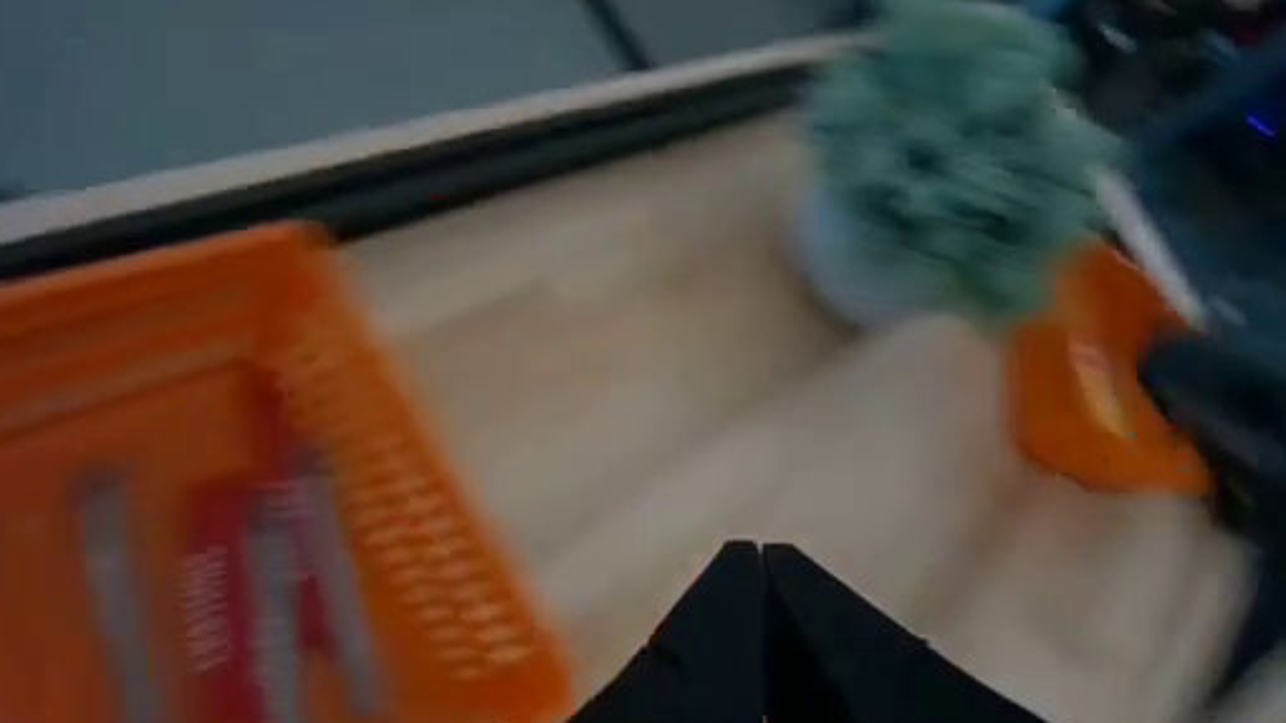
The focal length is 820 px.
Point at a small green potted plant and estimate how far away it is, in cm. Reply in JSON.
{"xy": [948, 206], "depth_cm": 33.6}
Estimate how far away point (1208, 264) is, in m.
2.34
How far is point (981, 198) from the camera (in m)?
0.33
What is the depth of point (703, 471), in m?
0.34
